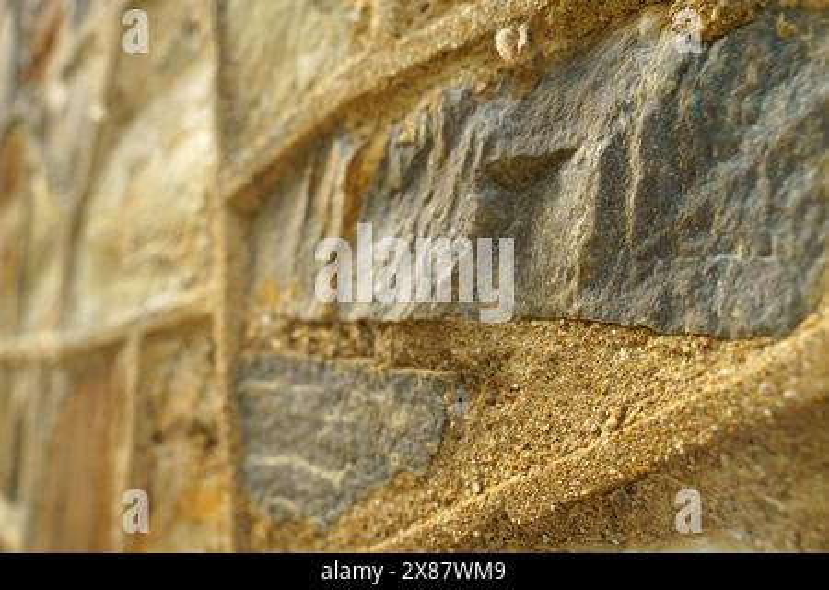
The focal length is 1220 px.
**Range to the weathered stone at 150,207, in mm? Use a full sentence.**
From the viewpoint of this photo, the weathered stone at 150,207 is 900 mm away.

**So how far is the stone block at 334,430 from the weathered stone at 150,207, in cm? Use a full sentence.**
The straight-line distance between the stone block at 334,430 and the weathered stone at 150,207 is 29.1 cm.

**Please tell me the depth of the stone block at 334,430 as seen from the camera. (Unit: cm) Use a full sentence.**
The distance between the lens and the stone block at 334,430 is 69.4 cm.

